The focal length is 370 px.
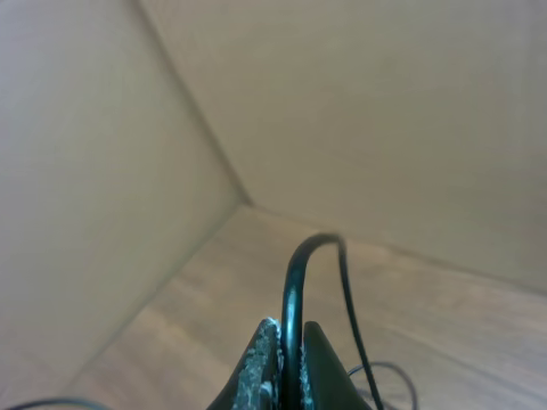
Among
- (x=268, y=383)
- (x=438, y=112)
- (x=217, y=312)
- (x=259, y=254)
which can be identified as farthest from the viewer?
(x=259, y=254)

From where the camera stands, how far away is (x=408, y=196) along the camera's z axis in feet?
2.051

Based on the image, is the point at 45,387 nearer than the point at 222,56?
No

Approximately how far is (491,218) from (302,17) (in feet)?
1.331

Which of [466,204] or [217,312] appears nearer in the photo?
[466,204]

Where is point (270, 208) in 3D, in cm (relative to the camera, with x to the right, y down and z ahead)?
(-0.6, 1.1, 102.5)

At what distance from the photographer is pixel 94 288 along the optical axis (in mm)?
871

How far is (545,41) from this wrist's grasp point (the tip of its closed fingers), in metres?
0.407

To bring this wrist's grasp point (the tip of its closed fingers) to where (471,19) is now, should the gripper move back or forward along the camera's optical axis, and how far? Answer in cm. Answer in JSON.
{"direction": "forward", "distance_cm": 27.5}

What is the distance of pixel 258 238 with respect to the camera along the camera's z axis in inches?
38.59

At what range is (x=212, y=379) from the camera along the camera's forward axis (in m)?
0.726

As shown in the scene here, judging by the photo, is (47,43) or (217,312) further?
(217,312)

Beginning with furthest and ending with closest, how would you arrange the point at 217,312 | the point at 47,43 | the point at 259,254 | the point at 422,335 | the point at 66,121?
the point at 259,254 > the point at 217,312 > the point at 66,121 > the point at 47,43 > the point at 422,335

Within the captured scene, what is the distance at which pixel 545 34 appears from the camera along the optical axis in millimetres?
336

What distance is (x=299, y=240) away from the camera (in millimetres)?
906

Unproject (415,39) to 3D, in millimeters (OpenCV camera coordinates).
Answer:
(168, -196, 424)

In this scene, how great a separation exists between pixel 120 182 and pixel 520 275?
80.8 centimetres

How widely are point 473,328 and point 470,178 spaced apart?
0.253 m

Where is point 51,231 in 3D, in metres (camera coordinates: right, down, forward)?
(-0.445, 0.054, 0.773)

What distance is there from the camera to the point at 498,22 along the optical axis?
0.355 metres

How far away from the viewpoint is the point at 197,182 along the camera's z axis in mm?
988

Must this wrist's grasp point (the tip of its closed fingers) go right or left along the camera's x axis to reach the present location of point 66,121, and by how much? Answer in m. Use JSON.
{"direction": "left", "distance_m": 0.405}

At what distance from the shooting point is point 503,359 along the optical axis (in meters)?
0.529

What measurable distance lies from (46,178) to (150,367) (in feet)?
1.464

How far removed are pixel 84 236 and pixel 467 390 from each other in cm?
78.1

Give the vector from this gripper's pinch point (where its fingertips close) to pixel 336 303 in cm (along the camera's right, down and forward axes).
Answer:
(12.1, 16.2, 63.6)
